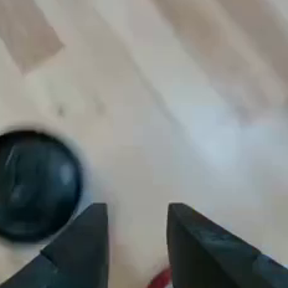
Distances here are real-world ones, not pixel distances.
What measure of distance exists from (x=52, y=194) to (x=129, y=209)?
6.06 inches

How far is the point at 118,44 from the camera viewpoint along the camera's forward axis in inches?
13.92

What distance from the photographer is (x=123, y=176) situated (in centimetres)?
32.9

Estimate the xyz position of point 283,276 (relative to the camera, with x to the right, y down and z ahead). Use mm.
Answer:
(23, 22, 69)

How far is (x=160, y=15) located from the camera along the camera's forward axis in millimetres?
359

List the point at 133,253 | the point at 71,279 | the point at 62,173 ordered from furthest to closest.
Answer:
1. the point at 133,253
2. the point at 62,173
3. the point at 71,279

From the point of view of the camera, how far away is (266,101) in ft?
1.12

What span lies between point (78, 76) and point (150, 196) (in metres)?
0.12

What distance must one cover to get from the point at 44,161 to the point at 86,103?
0.558ft

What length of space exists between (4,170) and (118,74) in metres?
0.19

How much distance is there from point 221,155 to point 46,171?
188 millimetres

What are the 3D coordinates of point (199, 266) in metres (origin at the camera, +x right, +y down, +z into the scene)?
(0.011, 0.024, 0.082)

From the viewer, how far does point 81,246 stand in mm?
76

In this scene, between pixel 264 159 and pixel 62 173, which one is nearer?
pixel 62 173

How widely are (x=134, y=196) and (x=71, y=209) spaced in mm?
150

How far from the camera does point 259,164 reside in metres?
0.33

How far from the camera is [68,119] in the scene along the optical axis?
1.112ft

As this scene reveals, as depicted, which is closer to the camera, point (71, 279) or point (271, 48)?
point (71, 279)

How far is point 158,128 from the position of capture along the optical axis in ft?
1.11

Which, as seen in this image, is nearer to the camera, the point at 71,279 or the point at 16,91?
the point at 71,279

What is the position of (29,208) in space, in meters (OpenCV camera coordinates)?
(-0.051, 0.028, 0.173)

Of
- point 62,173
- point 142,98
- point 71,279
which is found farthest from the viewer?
point 142,98

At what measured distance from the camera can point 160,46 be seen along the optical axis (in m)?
0.35
